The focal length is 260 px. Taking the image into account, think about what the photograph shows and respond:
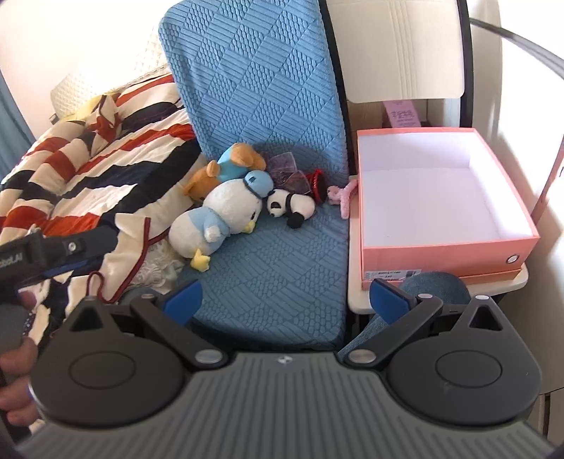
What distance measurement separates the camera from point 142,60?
0.940m

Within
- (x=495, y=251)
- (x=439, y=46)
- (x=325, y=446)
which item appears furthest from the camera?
(x=439, y=46)

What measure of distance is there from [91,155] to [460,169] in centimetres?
125.4

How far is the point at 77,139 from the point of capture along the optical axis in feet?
2.524

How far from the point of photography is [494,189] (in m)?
0.404

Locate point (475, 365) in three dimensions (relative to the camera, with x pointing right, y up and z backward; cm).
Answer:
(4.7, -3.4, -4.7)

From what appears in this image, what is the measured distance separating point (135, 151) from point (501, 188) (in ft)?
2.971

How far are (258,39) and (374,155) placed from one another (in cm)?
35.2

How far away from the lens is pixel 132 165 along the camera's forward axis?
0.607 m

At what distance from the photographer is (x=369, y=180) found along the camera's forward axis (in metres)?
0.562

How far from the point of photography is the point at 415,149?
521 mm

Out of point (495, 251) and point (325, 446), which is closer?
point (325, 446)

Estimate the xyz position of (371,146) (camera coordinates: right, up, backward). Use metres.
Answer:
(0.185, 0.191, -0.542)

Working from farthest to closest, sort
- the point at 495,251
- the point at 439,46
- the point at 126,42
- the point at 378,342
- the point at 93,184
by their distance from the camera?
the point at 126,42 → the point at 93,184 → the point at 439,46 → the point at 495,251 → the point at 378,342

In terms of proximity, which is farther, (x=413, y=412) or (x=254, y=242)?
(x=254, y=242)

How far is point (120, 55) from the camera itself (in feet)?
3.044

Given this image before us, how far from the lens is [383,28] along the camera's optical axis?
1.251 feet

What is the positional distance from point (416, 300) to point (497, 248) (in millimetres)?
293

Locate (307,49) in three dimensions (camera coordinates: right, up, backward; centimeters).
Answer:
(3.5, 32.3, -38.0)

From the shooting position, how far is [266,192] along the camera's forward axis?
51.4 cm

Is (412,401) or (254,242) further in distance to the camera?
(254,242)

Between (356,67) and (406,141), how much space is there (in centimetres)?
19.5

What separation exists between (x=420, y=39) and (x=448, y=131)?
21.7 centimetres
